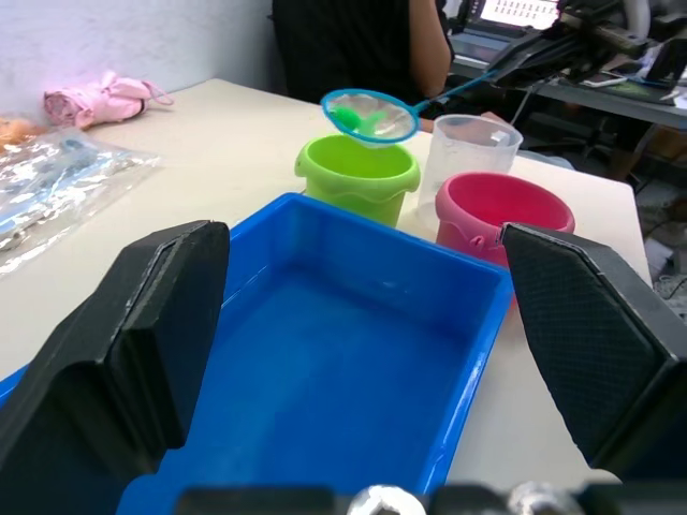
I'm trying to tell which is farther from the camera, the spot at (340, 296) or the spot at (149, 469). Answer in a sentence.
Ranking the spot at (340, 296) and the spot at (149, 469) by depth, the farther comes out as the spot at (340, 296).

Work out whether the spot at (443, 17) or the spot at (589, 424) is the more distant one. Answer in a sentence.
Comparing the spot at (443, 17) with the spot at (589, 424), the object at greater depth is the spot at (443, 17).

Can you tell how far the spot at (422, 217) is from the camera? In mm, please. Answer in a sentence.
The camera is separated from the spot at (422, 217) by 488 millimetres.

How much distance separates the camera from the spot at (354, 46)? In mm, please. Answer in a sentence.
The distance from the camera to the spot at (354, 46) comes out to 905 millimetres.

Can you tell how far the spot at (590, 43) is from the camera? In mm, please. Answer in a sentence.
The z-distance from the camera to the spot at (590, 43) is 327 millimetres.

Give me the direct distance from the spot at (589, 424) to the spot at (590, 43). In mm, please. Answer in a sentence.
Measured in 3D, the distance from the spot at (589, 424) to the spot at (590, 43) is 360 millimetres.

